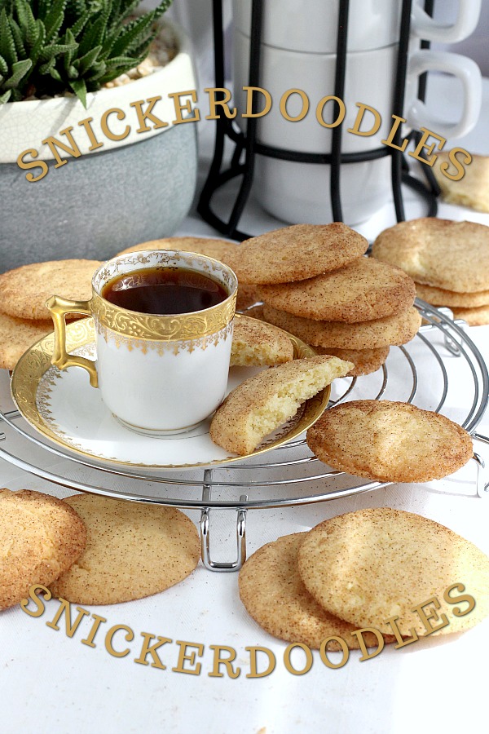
Q1. Edge to edge, how wide is the white ceramic mug at x=314, y=138?
Options: 7 inches | 2 inches | 4 inches
A1. 4 inches

Q2. What is the distance between the white ceramic mug at x=314, y=138 and the metal rack leg at x=207, y=532, measured point to point?
Options: 4 inches | 7 inches | 3 inches | 11 inches
A2. 11 inches

Q3. How long is the gold rimmed saucer at x=106, y=434 at its longest point?
Options: 10 inches | 5 inches
A3. 5 inches

Q4. Figure out the length of the stack of cookies at x=330, y=291.
Options: 7 inches | 3 inches
A4. 3 inches

